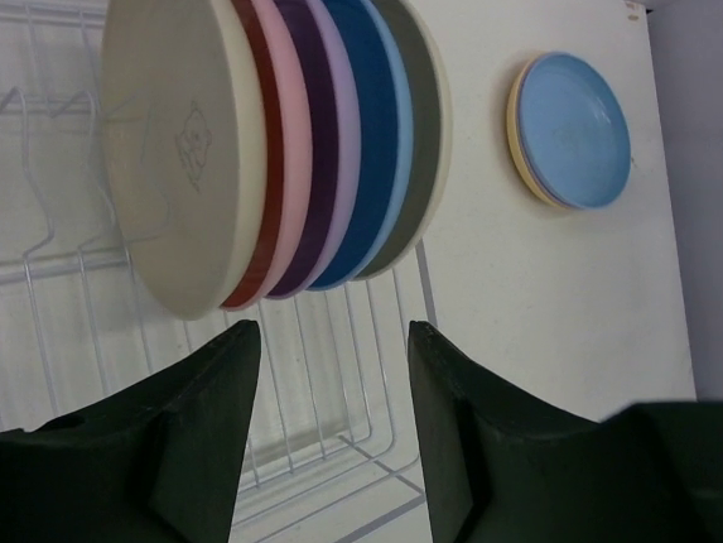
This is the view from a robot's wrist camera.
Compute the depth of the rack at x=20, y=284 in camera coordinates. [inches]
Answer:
12.5 in
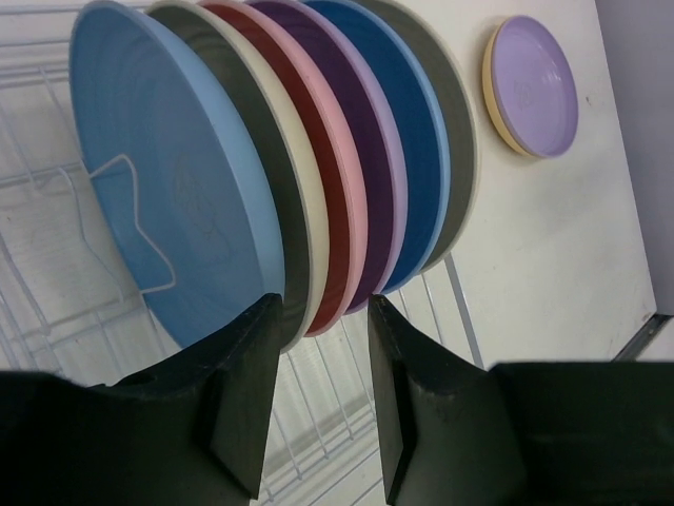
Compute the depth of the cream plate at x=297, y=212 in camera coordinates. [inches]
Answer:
6.7 in
